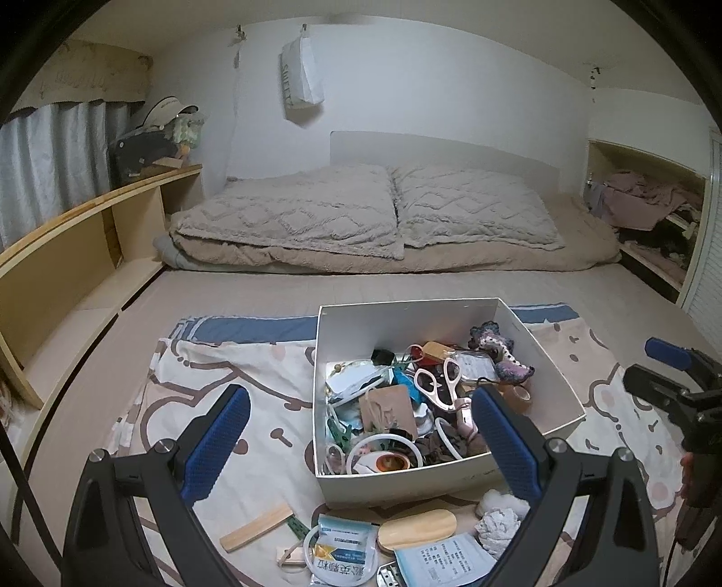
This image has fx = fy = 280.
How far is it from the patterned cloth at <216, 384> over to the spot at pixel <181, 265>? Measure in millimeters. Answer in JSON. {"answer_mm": 533}
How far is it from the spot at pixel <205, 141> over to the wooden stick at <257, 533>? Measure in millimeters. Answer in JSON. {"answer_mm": 1270}
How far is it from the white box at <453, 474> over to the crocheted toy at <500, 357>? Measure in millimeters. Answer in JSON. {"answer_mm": 223}
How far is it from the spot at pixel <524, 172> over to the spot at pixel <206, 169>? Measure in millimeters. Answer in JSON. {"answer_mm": 1443}
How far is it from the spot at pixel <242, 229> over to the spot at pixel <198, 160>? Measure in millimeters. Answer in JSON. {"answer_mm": 558}
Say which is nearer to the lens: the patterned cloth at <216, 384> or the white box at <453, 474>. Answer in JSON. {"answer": "white box"}
